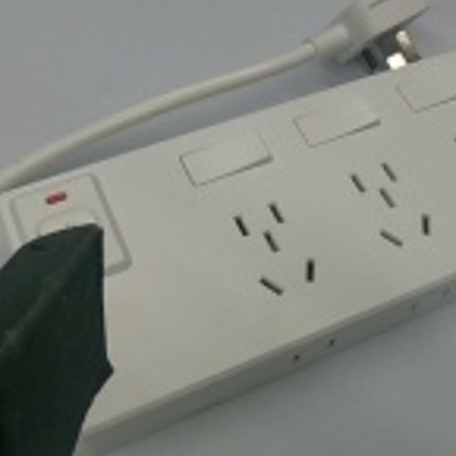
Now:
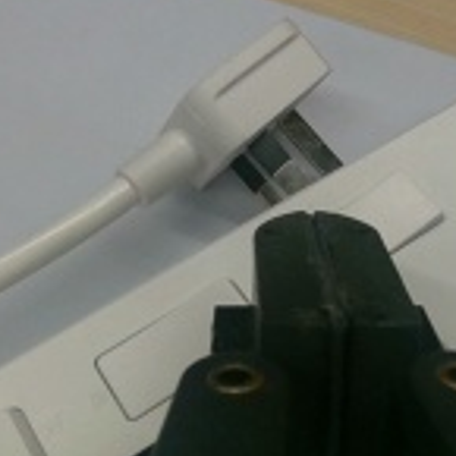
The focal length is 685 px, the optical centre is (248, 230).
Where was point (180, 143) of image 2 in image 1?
[342, 30]
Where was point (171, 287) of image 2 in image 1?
[332, 95]
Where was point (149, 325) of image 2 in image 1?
[320, 109]
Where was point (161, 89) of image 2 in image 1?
[319, 8]
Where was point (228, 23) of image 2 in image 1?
out of view
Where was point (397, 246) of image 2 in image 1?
[450, 98]
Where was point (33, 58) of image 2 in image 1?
out of view
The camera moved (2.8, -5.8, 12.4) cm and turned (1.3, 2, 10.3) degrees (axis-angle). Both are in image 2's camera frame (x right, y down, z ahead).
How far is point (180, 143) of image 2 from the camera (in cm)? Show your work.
Match in image 1: (342, 30)
Lens distortion: small
With the camera's turn undone = (342, 30) rotated by (-1.3, -2, -10.3) degrees = (282, 36)
Disparity in y = 36 − 143 = -107 px
Pixels from centre = 36 − 230 = -194 px
Depth = (focal length × move down − pixels from centre × move ahead) / disparity = (685 × (-5.8) − (-194) × 12.4) / (-107) = (-3973 − (-2405.6)) / (-107) = -1567.4 / (-107) = 14.6 cm
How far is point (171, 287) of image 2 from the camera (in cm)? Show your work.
Match in image 1: (332, 95)
Lens distortion: small
With the camera's turn undone = (332, 95) rotated by (-1.3, -2, -10.3) degrees = (284, 101)
Disparity in y = 101 − 287 = -186 px
Pixels from centre = 101 − 230 = -129 px
Depth = (focal length × move down − pixels from centre × move ahead) / disparity = (685 × (-5.8) − (-129) × 12.4) / (-186) = (-3973 − (-1599.6)) / (-186) = -2373.4 / (-186) = 12.8 cm
